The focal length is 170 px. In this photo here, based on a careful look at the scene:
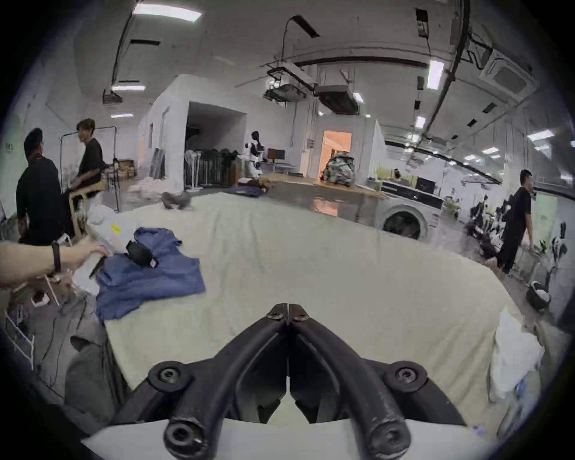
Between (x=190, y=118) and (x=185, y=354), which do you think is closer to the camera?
(x=185, y=354)

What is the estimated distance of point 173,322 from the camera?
0.257 m

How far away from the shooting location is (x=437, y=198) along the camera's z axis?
103.5 cm

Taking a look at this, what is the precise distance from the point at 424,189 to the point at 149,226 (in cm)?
841.2

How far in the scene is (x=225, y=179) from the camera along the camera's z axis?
4.780m

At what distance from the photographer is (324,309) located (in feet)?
1.148

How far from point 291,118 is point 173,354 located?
7.141 metres

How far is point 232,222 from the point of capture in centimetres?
73.0

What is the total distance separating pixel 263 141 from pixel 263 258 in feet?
18.691

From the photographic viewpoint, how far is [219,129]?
501.4 cm

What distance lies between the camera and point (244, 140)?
15.466 feet

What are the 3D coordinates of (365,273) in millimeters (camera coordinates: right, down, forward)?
(241, 136, 486)

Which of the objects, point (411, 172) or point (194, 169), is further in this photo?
point (411, 172)

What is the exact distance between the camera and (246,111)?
4.379 m

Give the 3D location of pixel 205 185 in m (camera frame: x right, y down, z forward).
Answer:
(-2.399, -1.293, 4.532)

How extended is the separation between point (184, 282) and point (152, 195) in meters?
3.686

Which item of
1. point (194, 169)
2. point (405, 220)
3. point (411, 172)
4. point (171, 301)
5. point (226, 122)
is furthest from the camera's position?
point (411, 172)

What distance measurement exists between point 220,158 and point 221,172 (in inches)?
17.73

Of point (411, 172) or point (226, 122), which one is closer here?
point (226, 122)

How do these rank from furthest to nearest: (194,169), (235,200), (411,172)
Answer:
1. (411,172)
2. (194,169)
3. (235,200)

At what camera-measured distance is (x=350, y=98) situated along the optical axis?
4131 mm

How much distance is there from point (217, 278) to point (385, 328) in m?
0.418

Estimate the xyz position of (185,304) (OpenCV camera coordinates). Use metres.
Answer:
(-0.220, 0.161, 0.306)
